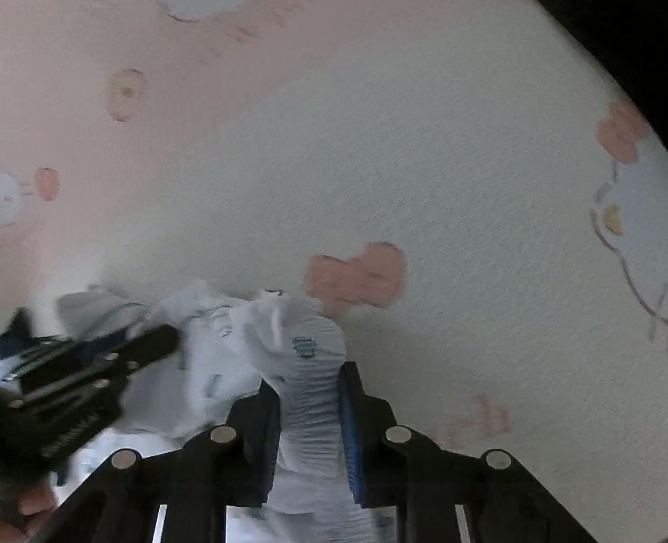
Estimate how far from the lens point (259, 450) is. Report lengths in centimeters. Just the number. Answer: 7.3
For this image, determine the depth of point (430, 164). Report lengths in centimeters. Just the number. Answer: 16.4
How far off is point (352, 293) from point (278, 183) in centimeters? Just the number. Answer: 8.7
